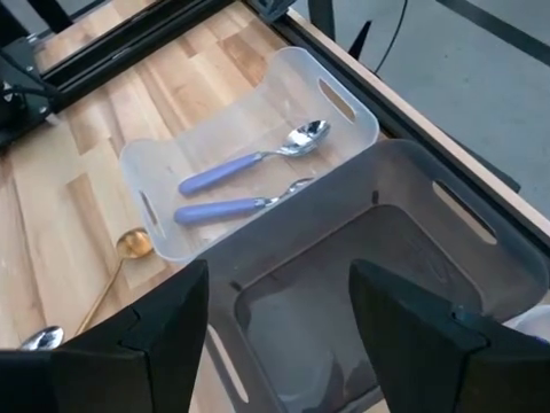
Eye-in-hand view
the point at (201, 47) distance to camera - 50 cm.
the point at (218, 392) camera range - 30 cm.
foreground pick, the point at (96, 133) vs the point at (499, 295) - The point at (499, 295).
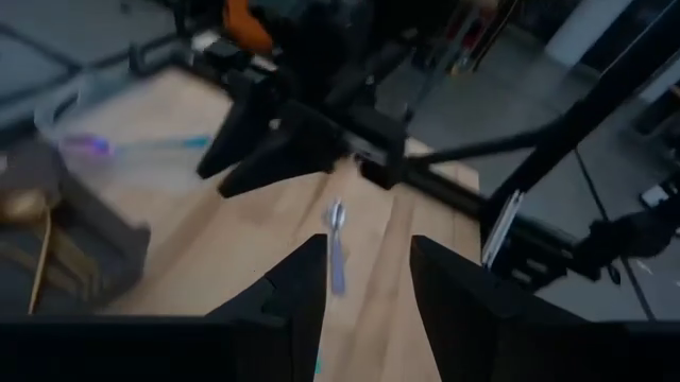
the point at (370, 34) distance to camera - 26 cm.
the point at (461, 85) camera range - 378 cm.
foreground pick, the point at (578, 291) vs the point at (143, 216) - The point at (143, 216).
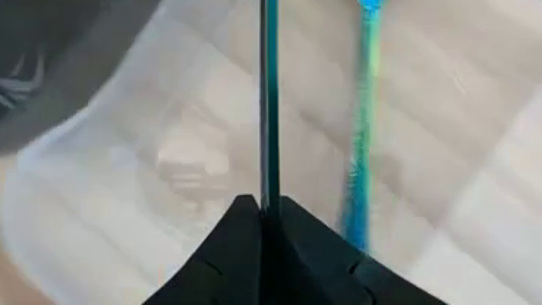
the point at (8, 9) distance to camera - 20 cm.
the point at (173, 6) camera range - 20 cm.
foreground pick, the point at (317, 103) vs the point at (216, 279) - The point at (216, 279).
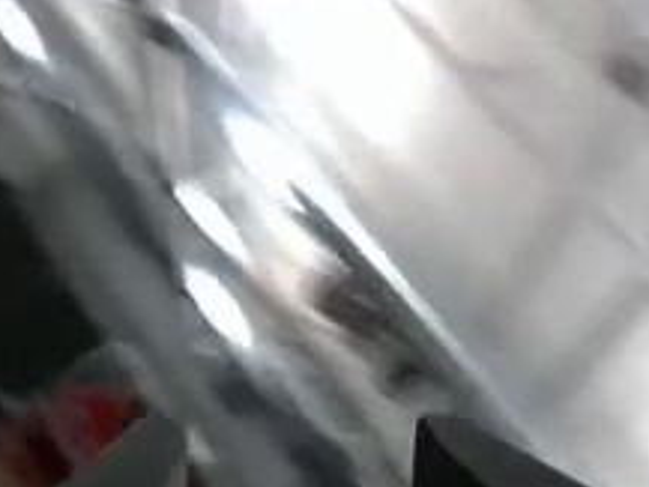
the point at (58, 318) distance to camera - 390 cm.
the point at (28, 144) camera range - 404 cm.
